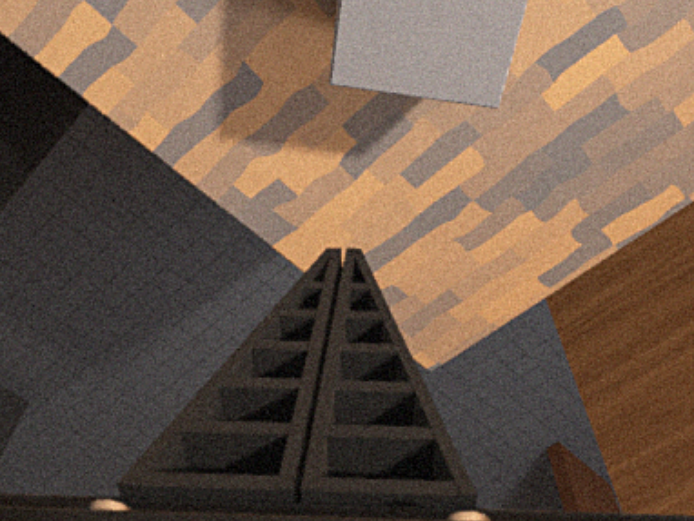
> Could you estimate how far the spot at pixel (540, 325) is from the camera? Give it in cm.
145.4 cm.
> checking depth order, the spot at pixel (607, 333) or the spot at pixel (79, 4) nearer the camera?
The spot at pixel (79, 4).
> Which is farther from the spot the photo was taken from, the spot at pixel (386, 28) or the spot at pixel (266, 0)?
The spot at pixel (266, 0).
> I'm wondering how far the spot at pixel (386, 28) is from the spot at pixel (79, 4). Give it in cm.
14.1 cm.
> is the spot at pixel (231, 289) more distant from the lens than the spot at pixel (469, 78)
Yes.
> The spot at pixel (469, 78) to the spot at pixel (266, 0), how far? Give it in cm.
10.1 cm.
